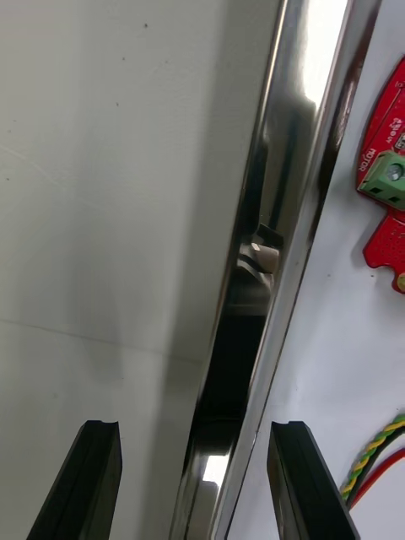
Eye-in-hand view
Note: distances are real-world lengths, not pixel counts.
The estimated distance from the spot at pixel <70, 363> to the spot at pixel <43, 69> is 88 millimeters.
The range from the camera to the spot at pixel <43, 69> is 85 millimeters.
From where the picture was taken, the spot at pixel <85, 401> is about 119 millimeters away.
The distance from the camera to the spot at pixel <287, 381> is 111 millimeters.
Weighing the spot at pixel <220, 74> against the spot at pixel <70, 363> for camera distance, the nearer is the spot at pixel <220, 74>.
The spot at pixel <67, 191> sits 95 millimeters from the camera.
